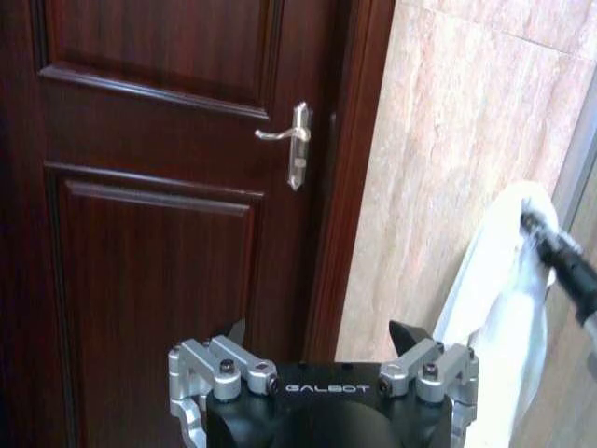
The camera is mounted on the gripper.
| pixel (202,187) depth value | 73.8 centimetres |
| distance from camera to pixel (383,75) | 64.8 centimetres |
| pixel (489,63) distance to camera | 67.8 centimetres |
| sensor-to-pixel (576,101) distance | 73.2 centimetres |
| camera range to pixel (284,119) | 72.9 centimetres |
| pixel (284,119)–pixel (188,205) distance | 28.0 centimetres |
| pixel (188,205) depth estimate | 74.5 centimetres |
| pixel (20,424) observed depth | 82.3 centimetres |
